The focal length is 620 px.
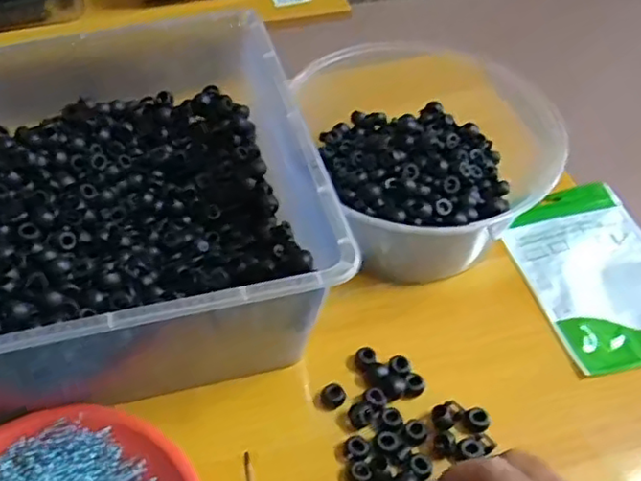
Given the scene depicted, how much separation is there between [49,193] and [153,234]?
89 millimetres

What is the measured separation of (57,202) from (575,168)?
1.55 m

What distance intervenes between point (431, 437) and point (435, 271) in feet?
0.48

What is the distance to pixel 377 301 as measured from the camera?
53.1 centimetres

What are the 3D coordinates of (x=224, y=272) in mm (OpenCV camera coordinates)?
(-72, 24, 458)

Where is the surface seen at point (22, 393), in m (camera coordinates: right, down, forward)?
(-0.215, 0.110, 0.421)

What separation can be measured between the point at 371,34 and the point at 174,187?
1.25 metres

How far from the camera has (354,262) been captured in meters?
0.38

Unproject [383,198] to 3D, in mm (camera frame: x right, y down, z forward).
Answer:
(52, -35, 527)

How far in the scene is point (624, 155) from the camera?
165.6 centimetres

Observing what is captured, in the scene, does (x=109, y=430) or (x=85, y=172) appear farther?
(x=85, y=172)

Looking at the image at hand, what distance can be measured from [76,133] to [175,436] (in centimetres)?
26.3

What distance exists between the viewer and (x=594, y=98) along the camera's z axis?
1.62 metres

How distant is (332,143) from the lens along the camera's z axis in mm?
593

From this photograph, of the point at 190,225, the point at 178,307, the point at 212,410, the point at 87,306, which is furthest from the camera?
the point at 190,225

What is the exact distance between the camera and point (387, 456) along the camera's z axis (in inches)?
17.12

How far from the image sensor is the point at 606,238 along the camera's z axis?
568 millimetres

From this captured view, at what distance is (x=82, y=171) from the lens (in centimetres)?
49.4

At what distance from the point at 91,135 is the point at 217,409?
0.831 feet

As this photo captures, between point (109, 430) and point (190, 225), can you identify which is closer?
point (109, 430)

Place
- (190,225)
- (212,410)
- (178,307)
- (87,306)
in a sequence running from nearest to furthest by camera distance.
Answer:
1. (178,307)
2. (87,306)
3. (212,410)
4. (190,225)

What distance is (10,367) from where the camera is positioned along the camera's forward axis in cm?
41.6
